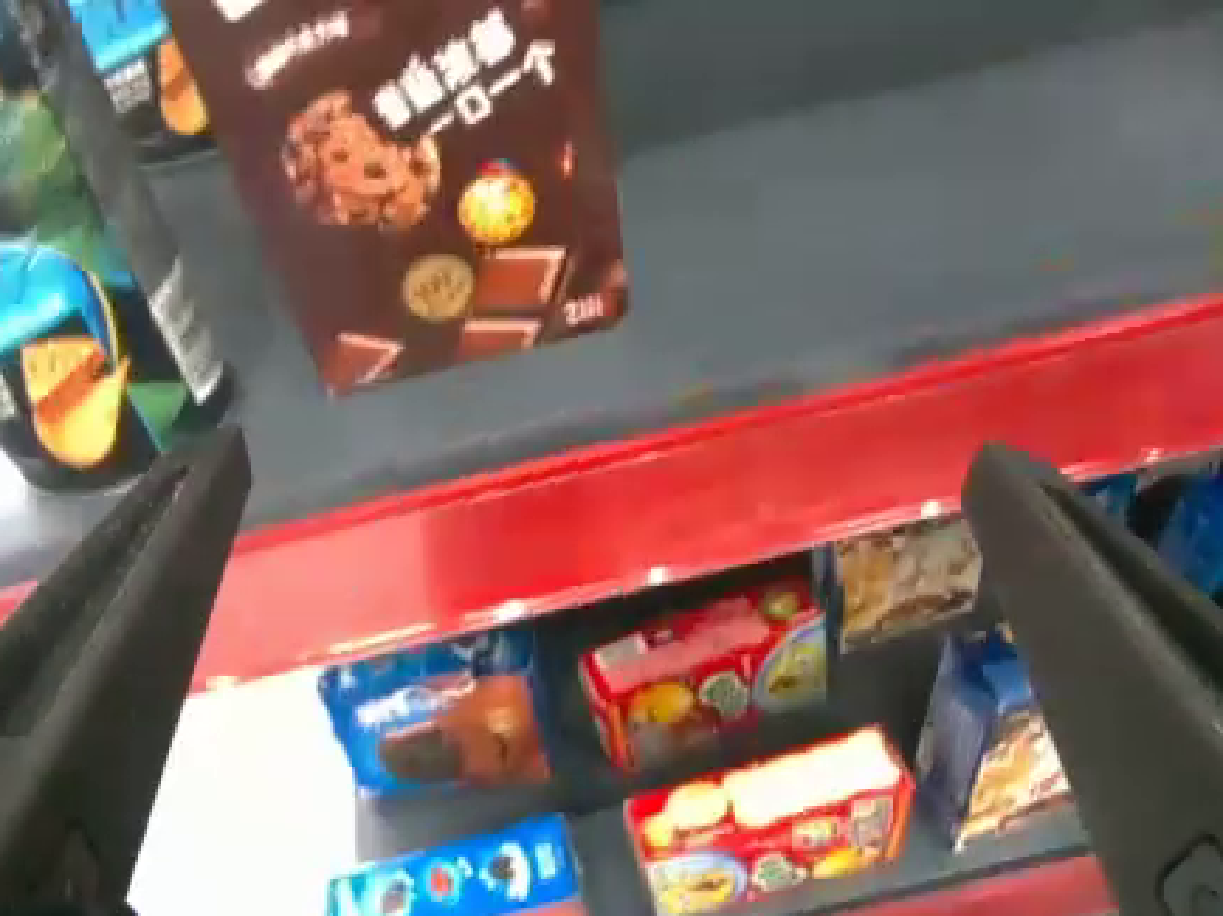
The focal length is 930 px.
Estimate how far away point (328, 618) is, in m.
0.233
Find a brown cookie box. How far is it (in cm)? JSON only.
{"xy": [384, 100], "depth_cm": 19.8}
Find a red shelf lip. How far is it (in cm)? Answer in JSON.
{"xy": [480, 551], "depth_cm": 22.9}
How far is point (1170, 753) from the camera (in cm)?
8.3
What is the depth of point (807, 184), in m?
0.283
